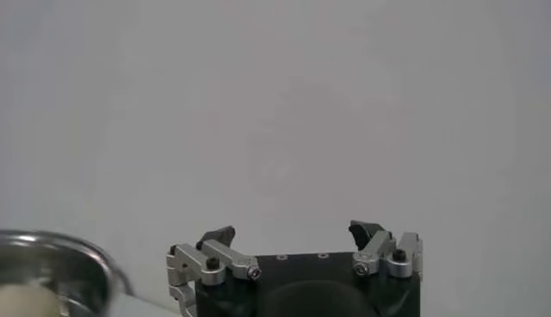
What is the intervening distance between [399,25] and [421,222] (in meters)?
0.270

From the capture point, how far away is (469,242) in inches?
14.81

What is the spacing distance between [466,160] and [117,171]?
595mm

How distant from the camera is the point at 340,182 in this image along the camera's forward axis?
0.424 meters

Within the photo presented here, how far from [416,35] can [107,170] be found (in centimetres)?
58.9

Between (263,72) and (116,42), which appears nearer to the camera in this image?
(263,72)

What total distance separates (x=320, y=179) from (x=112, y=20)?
19.51 inches

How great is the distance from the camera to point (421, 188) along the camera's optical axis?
38.8 cm

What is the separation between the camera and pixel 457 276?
15.19 inches

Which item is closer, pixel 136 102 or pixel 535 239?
pixel 535 239

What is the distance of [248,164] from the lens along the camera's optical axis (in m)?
0.470

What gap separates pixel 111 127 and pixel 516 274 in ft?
2.290

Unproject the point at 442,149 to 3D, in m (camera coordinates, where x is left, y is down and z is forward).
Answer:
(-0.219, -0.019, 0.374)

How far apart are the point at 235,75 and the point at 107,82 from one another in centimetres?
27.9

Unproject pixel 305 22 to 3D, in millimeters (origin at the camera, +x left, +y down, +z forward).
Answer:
(-40, -209, 419)

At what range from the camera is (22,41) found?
60.1 cm

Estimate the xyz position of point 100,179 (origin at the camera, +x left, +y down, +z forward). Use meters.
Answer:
(0.361, 0.032, 0.572)

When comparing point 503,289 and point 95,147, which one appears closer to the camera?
point 503,289

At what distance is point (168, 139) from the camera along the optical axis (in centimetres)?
51.6

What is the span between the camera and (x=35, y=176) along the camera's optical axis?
2.028ft

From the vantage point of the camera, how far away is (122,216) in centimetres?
56.3
